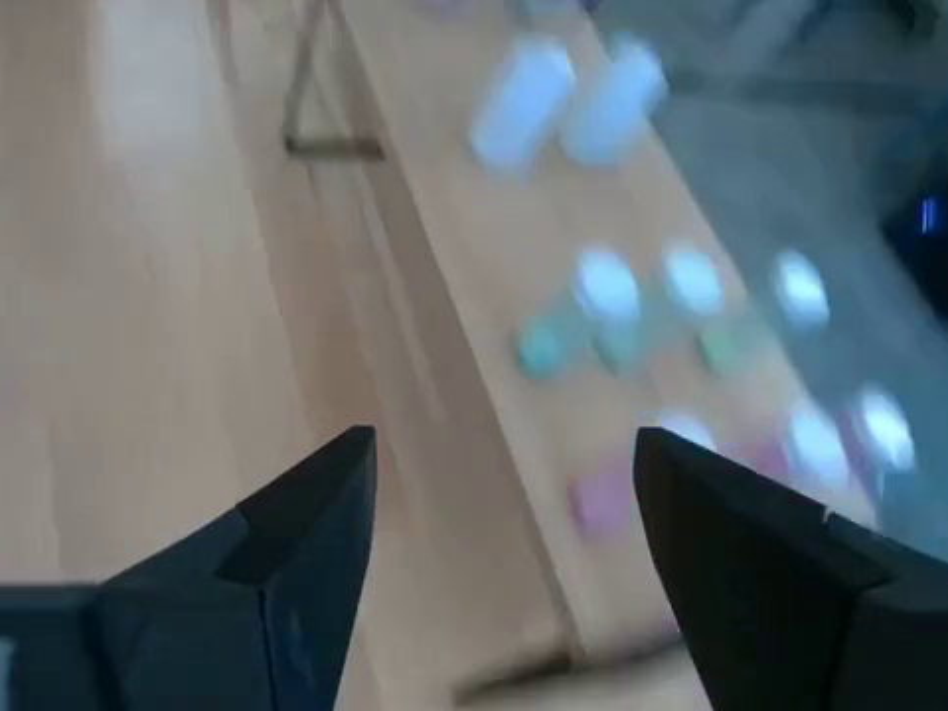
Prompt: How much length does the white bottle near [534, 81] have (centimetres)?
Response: Looks like 7 centimetres.

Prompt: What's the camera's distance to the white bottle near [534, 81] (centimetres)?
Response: 31 centimetres.

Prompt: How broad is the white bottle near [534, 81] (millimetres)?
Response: roughly 35 millimetres

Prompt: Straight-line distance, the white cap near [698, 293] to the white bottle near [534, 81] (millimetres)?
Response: It comes to 129 millimetres.

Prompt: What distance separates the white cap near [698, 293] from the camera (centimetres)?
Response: Looks like 27 centimetres.

